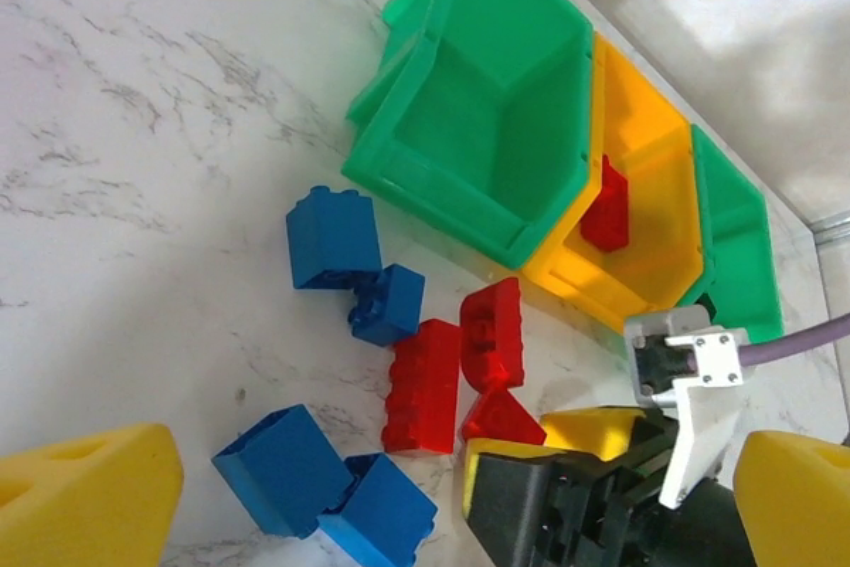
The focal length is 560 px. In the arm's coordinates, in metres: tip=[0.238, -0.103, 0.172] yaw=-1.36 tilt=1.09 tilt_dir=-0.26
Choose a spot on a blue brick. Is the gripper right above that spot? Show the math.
Blue brick: pixel (281, 468)
Spot straight below the gripper: (180, 482)
Gap right in the image ≈ 0.027 m
Gap up in the image ≈ 0.006 m
Image right, in the arm's axes = (cos(yaw), sin(yaw)) = (cos(-1.36), sin(-1.36)) = (0.209, -0.978)
Image up, in the arm's axes = (-sin(yaw), cos(yaw)) = (0.978, 0.209)
Move = gap right × image right + gap up × image up = 0.027 × (0.209, -0.978) + 0.006 × (0.978, 0.209) = (0.012, -0.025) m
New position = tip + move = (0.238, -0.103) + (0.012, -0.025) = (0.250, -0.128) m
Length of the move = √(0.012² + (-0.025)²) = 0.028 m
Lined up (within 0.02 m)? 0.028 ≥ 0.02, so no
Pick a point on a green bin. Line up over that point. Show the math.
Green bin: pixel (471, 115)
Spot straight below the gripper: (180, 482)
Gap right in the image ≈ 0.145 m
Gap up in the image ≈ 0.248 m
Image right, in the arm's axes = (cos(yaw), sin(yaw)) = (cos(-1.36), sin(-1.36)) = (0.209, -0.978)
Image up, in the arm's axes = (-sin(yaw), cos(yaw)) = (0.978, 0.209)
Move = gap right × image right + gap up × image up = 0.145 × (0.209, -0.978) + 0.248 × (0.978, 0.209) = (0.273, -0.090) m
New position = tip + move = (0.238, -0.103) + (0.273, -0.090) = (0.511, -0.193) m
Length of the move = √(0.273² + (-0.090)²) = 0.287 m
Lined up to begin with (within 0.02 m)? 0.287 ≥ 0.02, so no
